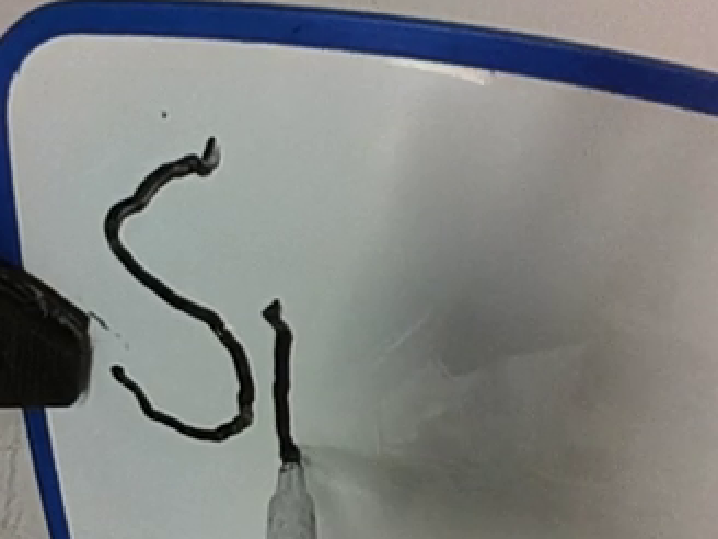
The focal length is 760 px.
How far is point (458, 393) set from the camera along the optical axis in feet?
0.403

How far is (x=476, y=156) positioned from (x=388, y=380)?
4.1 cm

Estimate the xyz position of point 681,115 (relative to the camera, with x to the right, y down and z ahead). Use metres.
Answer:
(0.044, -0.022, 0.096)

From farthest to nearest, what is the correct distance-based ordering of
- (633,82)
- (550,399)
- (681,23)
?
(681,23) > (550,399) > (633,82)

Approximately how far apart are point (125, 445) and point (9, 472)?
159 mm

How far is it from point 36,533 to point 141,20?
221mm

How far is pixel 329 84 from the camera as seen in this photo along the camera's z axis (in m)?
0.107

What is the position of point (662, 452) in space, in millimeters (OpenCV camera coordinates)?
(51, 29, 117)

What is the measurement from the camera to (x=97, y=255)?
0.129m

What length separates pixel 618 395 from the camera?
11.6 cm

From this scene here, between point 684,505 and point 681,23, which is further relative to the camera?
point 681,23

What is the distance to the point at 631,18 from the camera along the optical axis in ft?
1.308

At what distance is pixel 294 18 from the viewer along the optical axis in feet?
0.343

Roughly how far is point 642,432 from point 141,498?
0.339ft

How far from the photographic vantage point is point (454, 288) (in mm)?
116

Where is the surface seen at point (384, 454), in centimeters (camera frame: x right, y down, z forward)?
(0.5, 3.3, 13.1)

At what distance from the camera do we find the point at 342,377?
0.417 ft

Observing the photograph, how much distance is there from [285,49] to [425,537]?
9.1 centimetres

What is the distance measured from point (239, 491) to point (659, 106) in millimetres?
104

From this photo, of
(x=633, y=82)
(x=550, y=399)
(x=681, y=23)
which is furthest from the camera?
(x=681, y=23)

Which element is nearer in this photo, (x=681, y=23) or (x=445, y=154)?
(x=445, y=154)

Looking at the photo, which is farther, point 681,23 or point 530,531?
point 681,23

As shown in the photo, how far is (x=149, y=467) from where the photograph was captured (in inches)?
5.83
